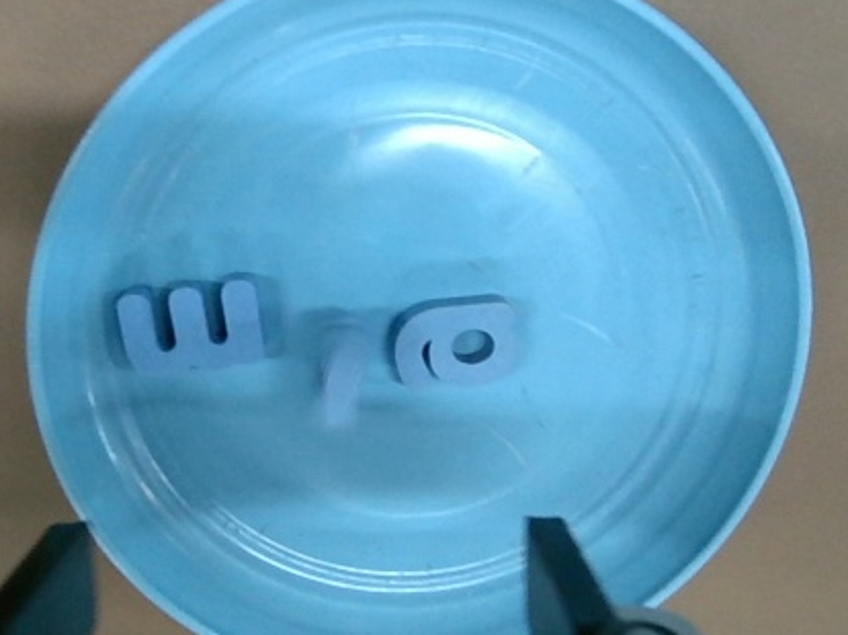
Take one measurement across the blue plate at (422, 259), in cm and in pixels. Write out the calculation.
Actual size ≈ 19.5 cm
Edges: (73, 497), (765, 129)
Size in the image = √((765 − 73)² + (497 − 129)²) = 784 px
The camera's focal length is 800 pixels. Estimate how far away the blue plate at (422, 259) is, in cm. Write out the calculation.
Distance from the camera = focal length × actual size ÷ size in the image = 800 × 19.5 ÷ 784 = 19.9 cm
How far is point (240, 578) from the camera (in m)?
0.221
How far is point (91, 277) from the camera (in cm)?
19.9
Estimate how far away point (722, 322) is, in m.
0.217
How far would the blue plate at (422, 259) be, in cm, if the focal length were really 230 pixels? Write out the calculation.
Distance from the camera = focal length × actual size ÷ size in the image = 230 × 19.5 ÷ 784 = 5.7 cm
